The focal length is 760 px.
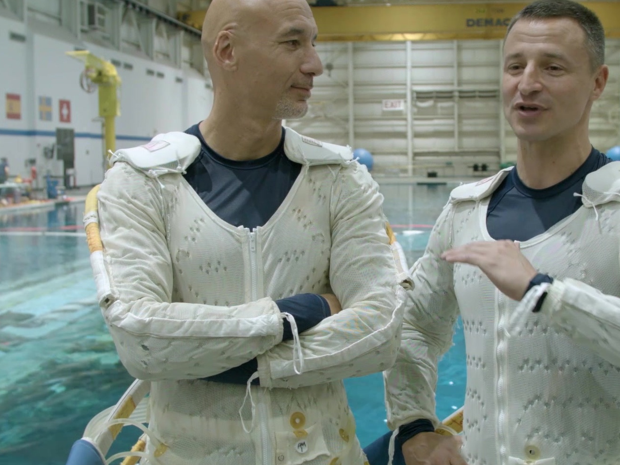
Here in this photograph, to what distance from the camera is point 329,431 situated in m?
1.95

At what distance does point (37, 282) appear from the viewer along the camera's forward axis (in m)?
9.25

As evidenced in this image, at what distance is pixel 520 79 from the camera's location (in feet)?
5.94

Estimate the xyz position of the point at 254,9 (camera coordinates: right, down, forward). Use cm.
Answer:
(-14, -57, 197)

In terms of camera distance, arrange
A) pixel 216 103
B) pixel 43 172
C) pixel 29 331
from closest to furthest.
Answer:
pixel 216 103
pixel 29 331
pixel 43 172

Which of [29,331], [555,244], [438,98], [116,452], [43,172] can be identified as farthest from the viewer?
[438,98]

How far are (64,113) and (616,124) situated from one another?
83.6ft

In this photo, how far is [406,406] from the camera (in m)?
2.03

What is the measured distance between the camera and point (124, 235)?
191 cm

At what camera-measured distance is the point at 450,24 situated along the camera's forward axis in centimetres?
3324

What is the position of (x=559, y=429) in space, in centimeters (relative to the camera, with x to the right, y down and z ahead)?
(58, 46, 174)

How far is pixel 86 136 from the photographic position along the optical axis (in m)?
25.3

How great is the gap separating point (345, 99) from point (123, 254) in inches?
1383

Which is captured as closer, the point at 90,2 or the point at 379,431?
the point at 379,431

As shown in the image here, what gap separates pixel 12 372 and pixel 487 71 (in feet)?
107

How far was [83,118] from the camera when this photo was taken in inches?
990

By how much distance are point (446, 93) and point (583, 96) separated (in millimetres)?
34538

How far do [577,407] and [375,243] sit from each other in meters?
0.65

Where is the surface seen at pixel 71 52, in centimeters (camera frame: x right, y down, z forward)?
(-647, -492, 2134)

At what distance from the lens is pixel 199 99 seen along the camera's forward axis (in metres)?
36.0

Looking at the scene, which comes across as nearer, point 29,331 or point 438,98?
point 29,331

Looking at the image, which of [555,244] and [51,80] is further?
[51,80]

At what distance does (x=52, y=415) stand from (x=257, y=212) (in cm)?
352
